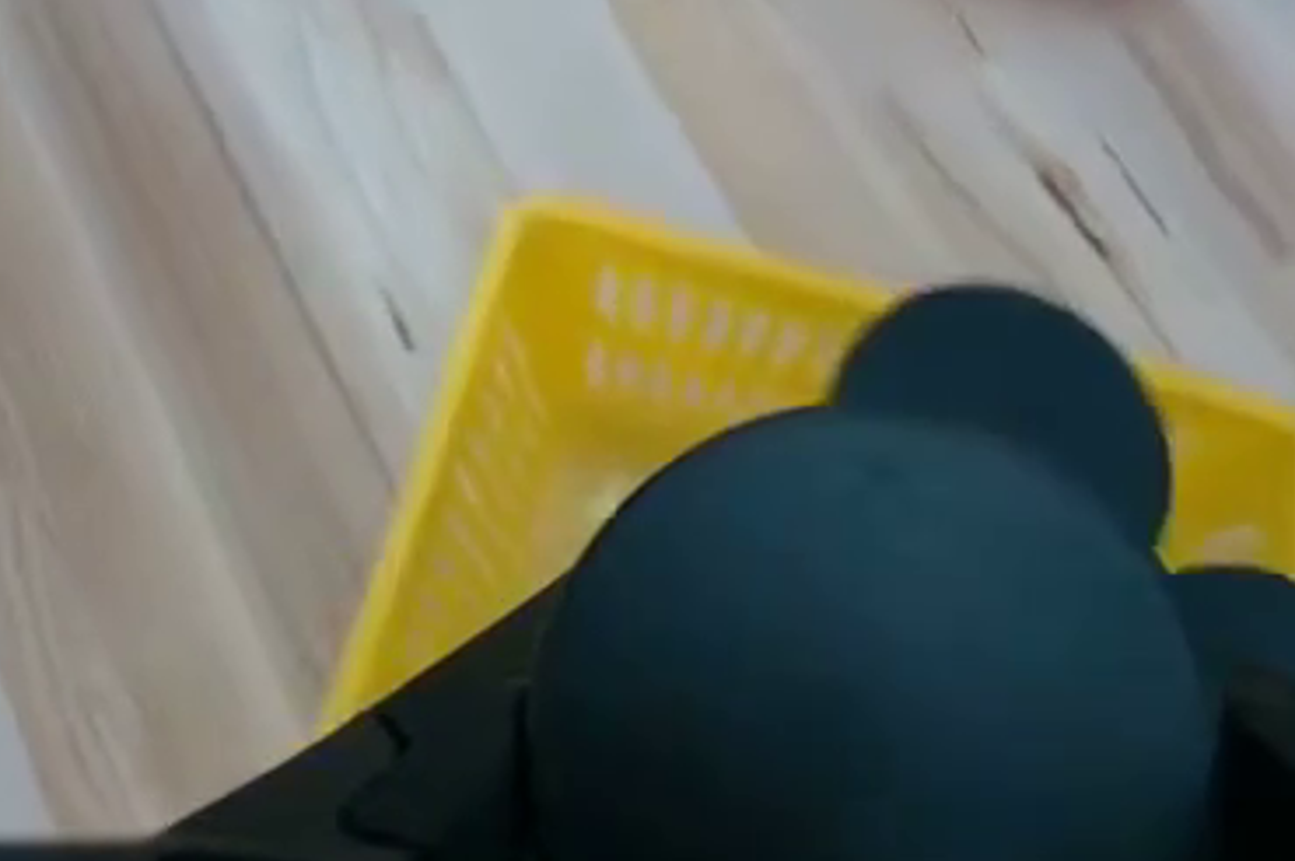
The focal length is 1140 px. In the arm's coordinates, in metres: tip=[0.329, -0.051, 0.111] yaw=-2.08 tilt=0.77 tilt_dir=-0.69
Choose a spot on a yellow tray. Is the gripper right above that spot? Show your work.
Yellow tray: at (645, 334)
Where the gripper would land: (841, 622)
Gap right in the picture ≈ -0.013 m
Gap up in the picture ≈ 0.074 m
Picture right, in the arm's axes = (cos(yaw), sin(yaw)) = (cos(-2.08), sin(-2.08)) = (-0.487, -0.873)
Picture up, in the arm's axes = (-sin(yaw), cos(yaw)) = (0.873, -0.487)
Move = gap right × picture right + gap up × picture up = -0.013 × (-0.487, -0.873) + 0.074 × (0.873, -0.487) = (0.071, -0.025) m
Target = tip + move = (0.329, -0.051) + (0.071, -0.025) = (0.400, -0.076) m
Distance to move = √(0.071² + (-0.025)²) = 0.075 m
Lined up (within 0.02 m)? 0.075 ≥ 0.02, so no
